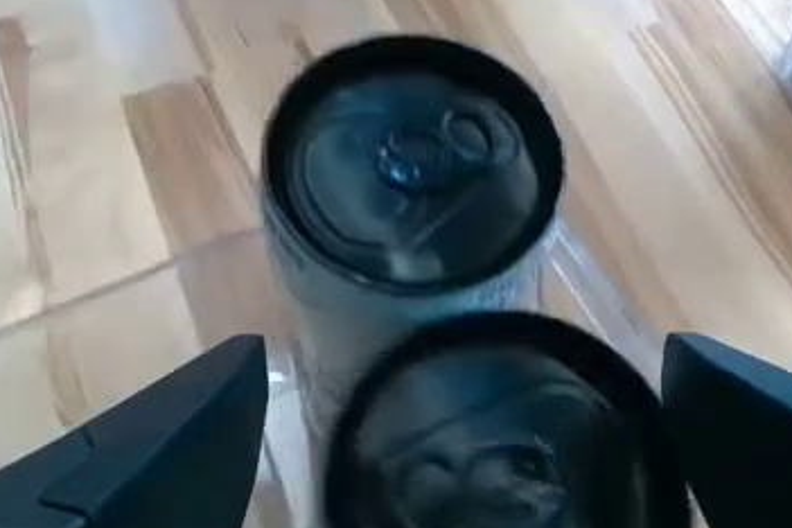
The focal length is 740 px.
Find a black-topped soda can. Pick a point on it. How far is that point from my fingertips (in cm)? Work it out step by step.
Where the fingertips would meet: at (475, 361), depth ≈ 10.9 cm
Black-topped soda can: at (414, 172), depth ≈ 12.5 cm
Ahead = object depth − fingertip depth = 12.5 − 10.9 = 1.6 cm
Right of the fingertips ≈ -0.9 cm
Down from the fingertips ≈ -2.9 cm
Distance = √(ahead² + right² + down²) = √(1.6² + (-0.9)² + (-2.9)²) = 3.4 cm
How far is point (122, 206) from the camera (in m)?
0.30
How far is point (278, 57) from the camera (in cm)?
33.7
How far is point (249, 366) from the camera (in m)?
0.10
